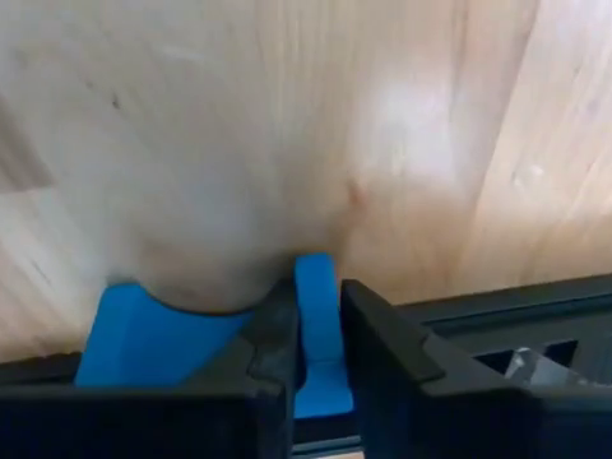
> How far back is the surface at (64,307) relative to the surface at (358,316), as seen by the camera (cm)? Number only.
2.5
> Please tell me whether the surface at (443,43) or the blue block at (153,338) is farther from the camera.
blue block at (153,338)
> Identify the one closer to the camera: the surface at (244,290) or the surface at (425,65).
surface at (425,65)
